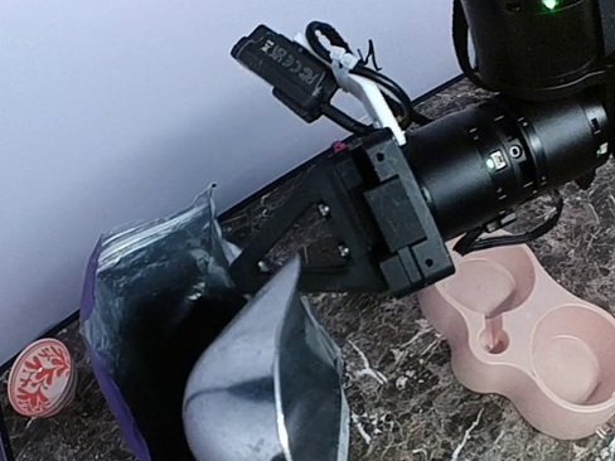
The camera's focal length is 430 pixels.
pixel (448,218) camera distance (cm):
18.7
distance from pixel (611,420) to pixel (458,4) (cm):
47.0
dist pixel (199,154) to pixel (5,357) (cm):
46.8
